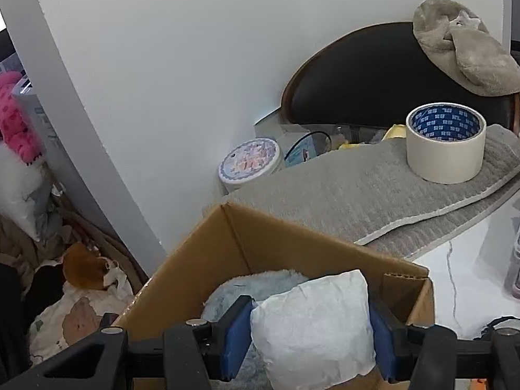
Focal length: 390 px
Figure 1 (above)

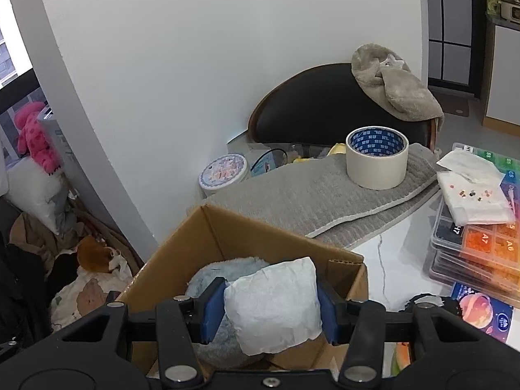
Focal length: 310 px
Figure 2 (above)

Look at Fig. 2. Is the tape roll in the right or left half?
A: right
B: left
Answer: A: right
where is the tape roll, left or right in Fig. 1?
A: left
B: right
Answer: B: right
